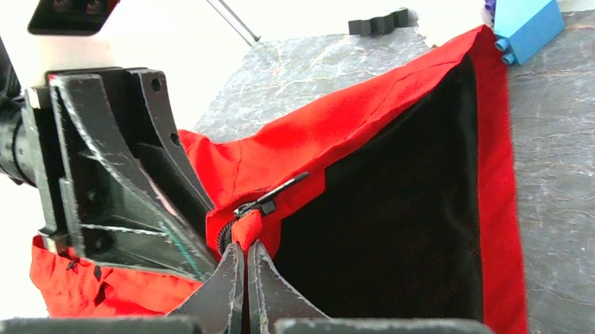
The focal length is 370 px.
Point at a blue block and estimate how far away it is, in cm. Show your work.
Position in the image: (526, 26)
Opposite edges: (494, 32), (560, 32)
Size in the image = 560 - 494 = 66 px
Actual size: about 4.8 cm
Distance from the camera = focal length * actual size / size in the image = 370 * 4.8 / 66 = 26.9 cm
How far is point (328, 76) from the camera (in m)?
0.506
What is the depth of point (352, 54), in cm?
48.8
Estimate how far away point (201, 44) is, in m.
0.818
